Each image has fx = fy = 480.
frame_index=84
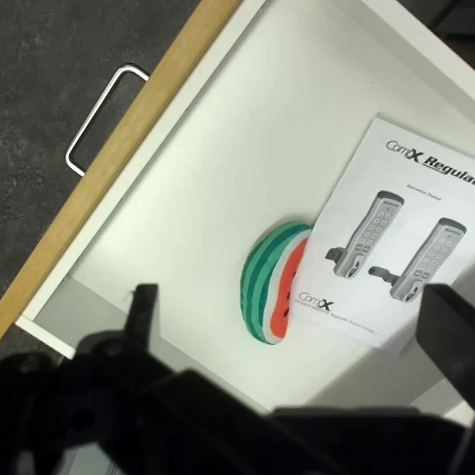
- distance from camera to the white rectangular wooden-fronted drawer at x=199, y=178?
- 466 mm.
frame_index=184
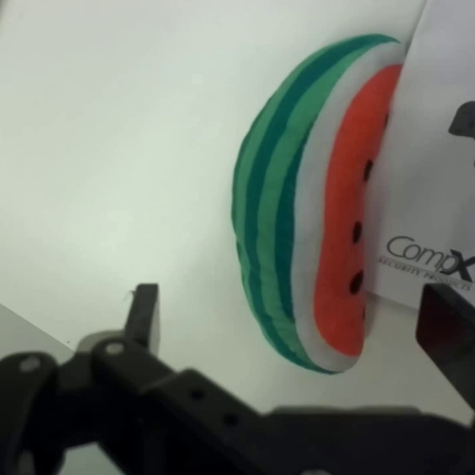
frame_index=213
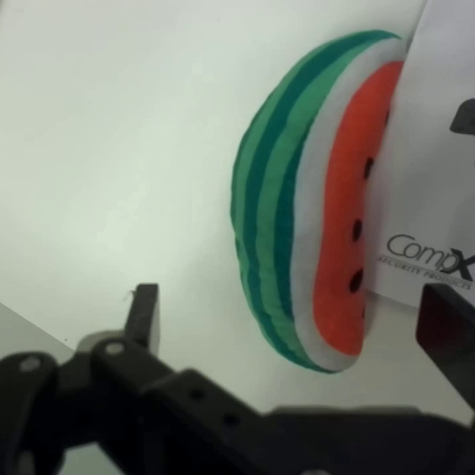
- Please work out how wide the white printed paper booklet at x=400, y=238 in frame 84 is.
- 149 mm.
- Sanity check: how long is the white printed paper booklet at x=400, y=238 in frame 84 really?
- 212 mm.
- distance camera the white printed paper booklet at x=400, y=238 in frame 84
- 461 mm.
